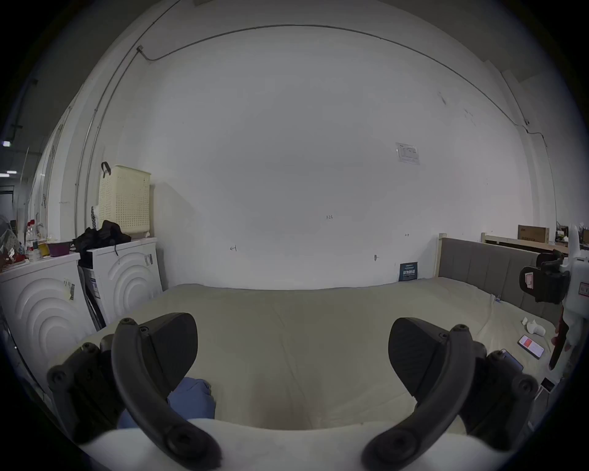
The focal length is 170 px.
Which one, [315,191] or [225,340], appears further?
[315,191]

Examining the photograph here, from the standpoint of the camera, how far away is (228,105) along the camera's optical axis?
40.61 inches

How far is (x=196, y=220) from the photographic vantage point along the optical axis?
111.4cm

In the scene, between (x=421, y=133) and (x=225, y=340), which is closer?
(x=225, y=340)

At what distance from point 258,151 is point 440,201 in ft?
4.94

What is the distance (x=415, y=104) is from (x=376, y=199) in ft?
3.60

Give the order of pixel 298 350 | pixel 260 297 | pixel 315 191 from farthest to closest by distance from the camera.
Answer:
pixel 315 191 → pixel 260 297 → pixel 298 350

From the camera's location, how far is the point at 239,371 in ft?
1.30

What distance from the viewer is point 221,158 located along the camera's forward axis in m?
1.07

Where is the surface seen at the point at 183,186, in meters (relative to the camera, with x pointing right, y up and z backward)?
(-0.826, 0.367, -1.090)

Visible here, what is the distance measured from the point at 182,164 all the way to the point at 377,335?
1.59m

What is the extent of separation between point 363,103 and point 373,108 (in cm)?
8.5

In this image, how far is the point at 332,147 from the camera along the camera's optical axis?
1077 millimetres

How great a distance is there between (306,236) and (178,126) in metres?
1.39

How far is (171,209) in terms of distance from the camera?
1.10 m

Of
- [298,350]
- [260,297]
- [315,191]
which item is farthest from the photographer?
[315,191]

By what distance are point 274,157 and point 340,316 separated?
3.362 ft

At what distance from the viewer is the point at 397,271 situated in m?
1.16

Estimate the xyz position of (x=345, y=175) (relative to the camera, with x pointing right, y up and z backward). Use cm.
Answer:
(34.4, 41.2, -109.6)

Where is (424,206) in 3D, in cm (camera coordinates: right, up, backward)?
(102.9, 23.6, -111.8)

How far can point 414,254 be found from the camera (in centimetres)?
114.8

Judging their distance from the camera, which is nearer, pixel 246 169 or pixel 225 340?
pixel 225 340

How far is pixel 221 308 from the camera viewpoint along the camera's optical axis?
0.80 m
